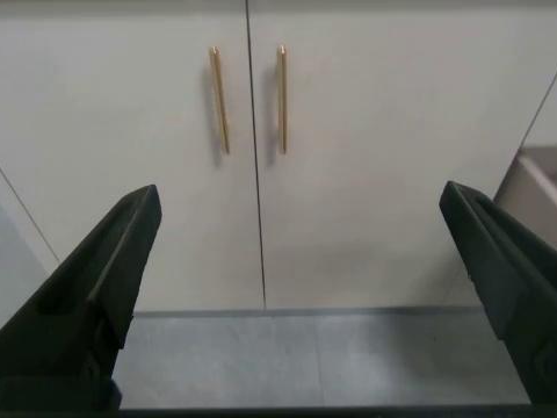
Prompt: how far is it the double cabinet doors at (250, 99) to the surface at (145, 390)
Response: 683 millimeters.

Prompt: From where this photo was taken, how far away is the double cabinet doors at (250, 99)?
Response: 487 millimeters.

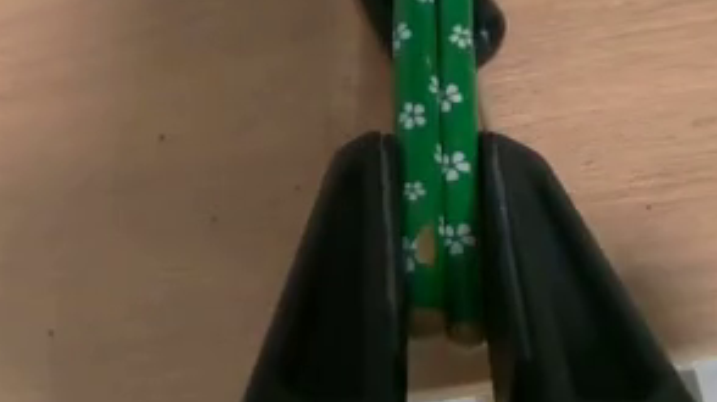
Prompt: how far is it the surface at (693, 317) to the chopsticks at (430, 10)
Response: 73 millimeters.

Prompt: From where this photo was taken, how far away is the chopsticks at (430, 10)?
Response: 138 millimeters.

